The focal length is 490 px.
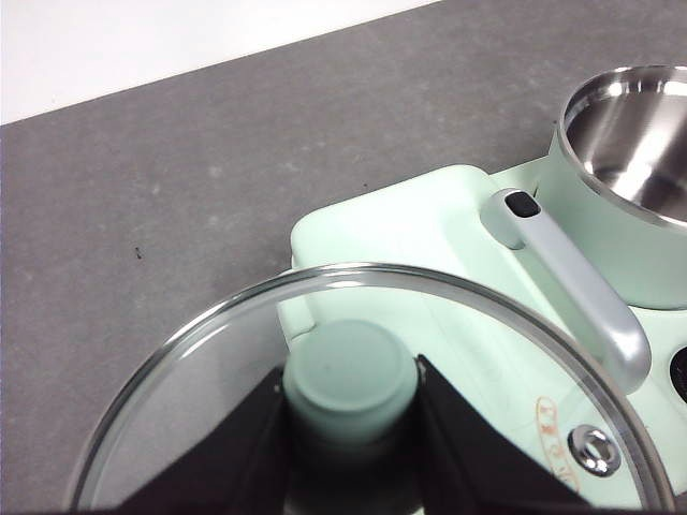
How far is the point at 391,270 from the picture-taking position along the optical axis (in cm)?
17.1

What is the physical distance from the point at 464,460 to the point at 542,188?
12.65 inches

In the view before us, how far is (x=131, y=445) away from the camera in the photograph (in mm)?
141

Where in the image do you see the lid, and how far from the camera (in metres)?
(354, 377), 0.104 metres

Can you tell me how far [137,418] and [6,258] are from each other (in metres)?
0.43

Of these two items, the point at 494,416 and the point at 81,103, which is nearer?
the point at 494,416

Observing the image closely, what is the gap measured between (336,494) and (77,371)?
0.37m

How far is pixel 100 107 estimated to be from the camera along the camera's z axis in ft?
2.00

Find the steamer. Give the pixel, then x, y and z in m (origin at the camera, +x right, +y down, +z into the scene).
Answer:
(632,205), at (0.163, -0.030, 0.284)

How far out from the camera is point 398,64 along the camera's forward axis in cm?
62.1

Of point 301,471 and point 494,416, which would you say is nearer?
point 301,471

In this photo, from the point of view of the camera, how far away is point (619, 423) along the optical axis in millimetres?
138

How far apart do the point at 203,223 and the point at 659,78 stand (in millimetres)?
405

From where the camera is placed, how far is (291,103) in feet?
1.94

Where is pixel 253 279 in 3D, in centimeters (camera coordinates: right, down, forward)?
(-8.9, 1.9, 44.3)

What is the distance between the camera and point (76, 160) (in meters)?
0.55

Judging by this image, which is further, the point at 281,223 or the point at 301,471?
the point at 281,223

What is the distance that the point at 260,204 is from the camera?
0.50m

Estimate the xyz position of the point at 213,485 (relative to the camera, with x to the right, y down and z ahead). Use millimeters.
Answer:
(-20, 33, 72)
